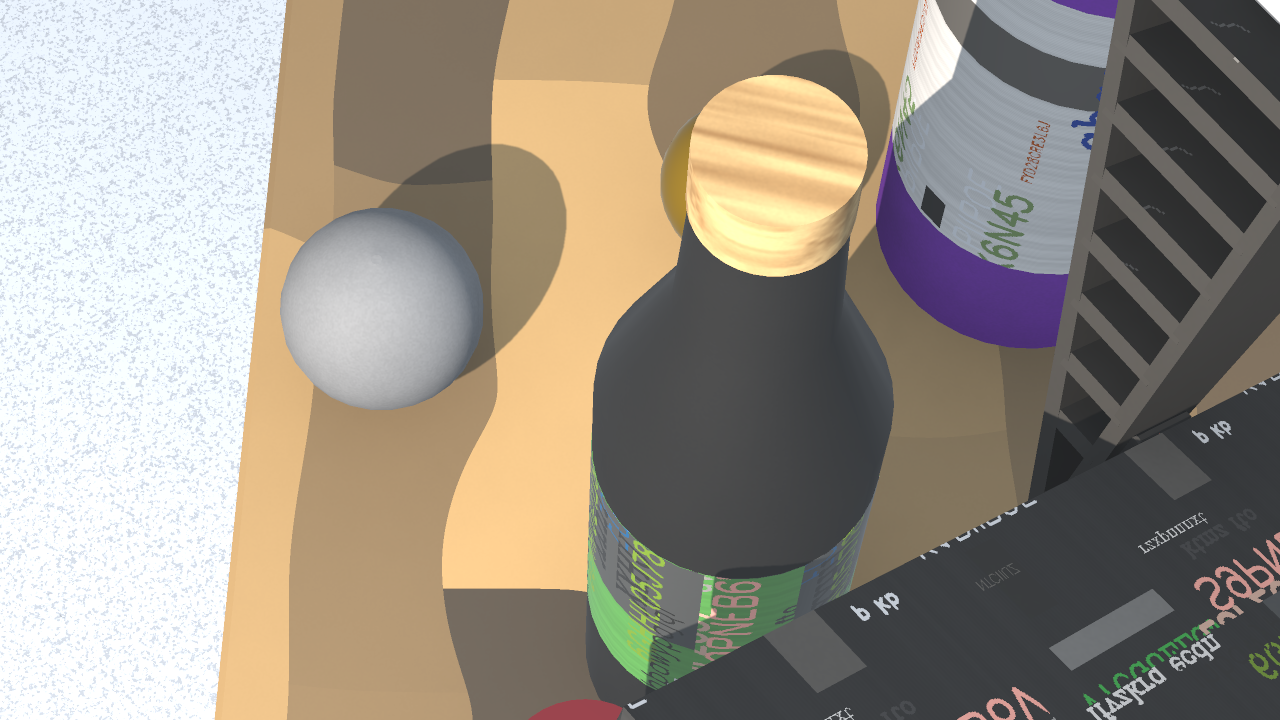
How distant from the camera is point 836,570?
56.2cm

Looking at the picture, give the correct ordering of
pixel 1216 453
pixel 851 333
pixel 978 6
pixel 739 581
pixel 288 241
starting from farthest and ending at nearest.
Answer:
pixel 288 241 → pixel 978 6 → pixel 739 581 → pixel 851 333 → pixel 1216 453

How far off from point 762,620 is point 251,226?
3.219 feet

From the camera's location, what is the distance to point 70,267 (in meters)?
1.491

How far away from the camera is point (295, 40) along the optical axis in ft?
2.411

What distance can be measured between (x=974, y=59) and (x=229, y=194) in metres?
0.963

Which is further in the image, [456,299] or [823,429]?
[456,299]

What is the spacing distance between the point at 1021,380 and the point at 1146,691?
38.6 cm

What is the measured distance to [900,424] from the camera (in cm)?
68.7

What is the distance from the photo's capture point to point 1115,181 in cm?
32.7

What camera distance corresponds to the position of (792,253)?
0.454 meters

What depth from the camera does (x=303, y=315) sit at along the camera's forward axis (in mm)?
651

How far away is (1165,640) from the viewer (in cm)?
31.9

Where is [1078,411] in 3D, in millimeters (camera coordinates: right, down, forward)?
(57, 7, 351)

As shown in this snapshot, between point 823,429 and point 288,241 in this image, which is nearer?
point 823,429

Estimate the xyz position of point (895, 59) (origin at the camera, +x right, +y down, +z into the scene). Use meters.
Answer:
(0.070, -0.082, 0.738)

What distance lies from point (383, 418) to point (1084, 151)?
0.629ft
